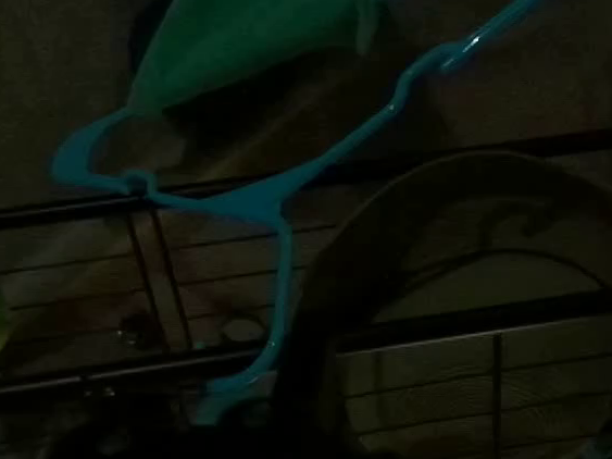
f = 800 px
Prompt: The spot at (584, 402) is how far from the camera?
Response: around 535 millimetres

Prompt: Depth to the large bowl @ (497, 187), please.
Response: around 531 millimetres

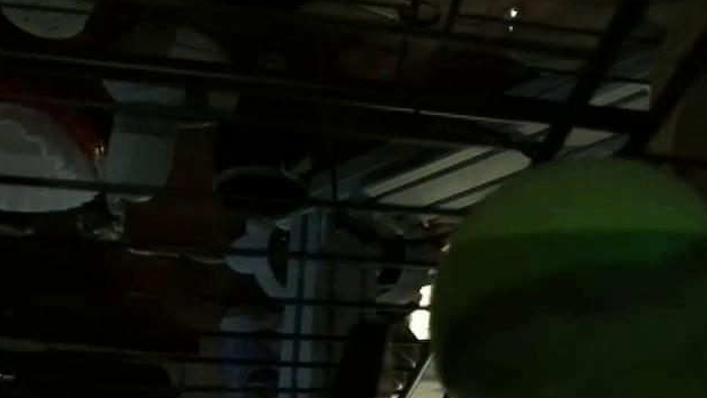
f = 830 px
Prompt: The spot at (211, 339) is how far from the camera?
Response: around 1111 millimetres

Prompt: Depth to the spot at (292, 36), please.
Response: around 567 millimetres

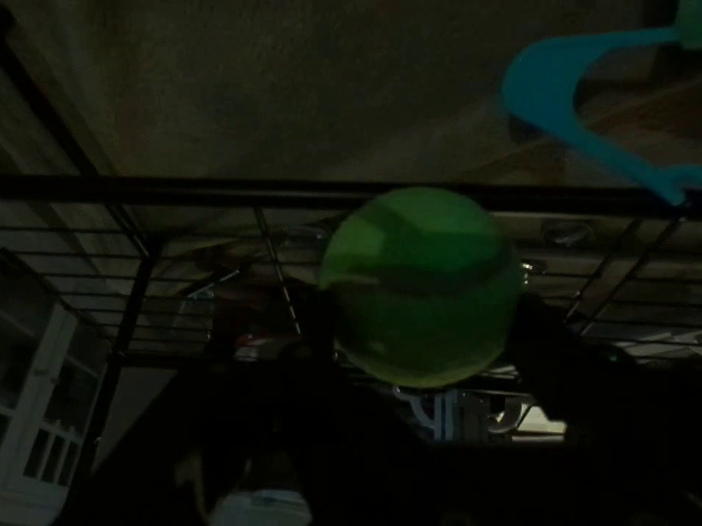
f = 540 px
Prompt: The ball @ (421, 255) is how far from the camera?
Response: around 159 millimetres

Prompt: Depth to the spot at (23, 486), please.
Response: around 2179 millimetres

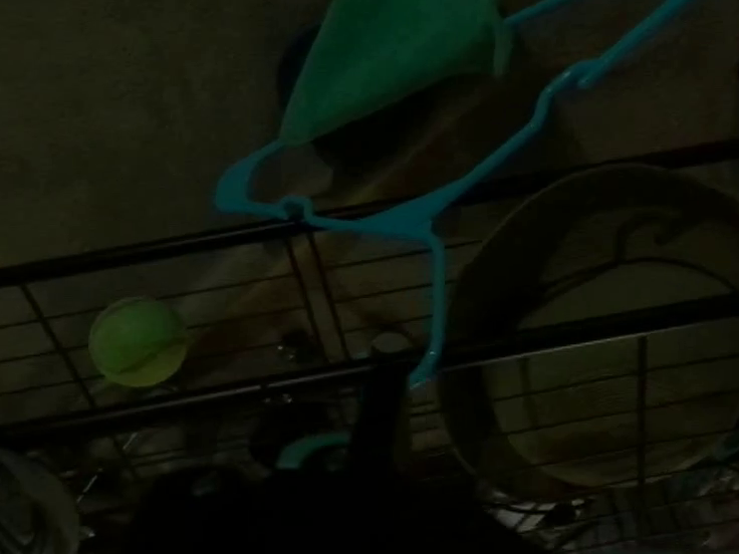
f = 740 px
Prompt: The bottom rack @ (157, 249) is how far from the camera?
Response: around 536 millimetres

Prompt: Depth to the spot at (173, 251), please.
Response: around 535 millimetres

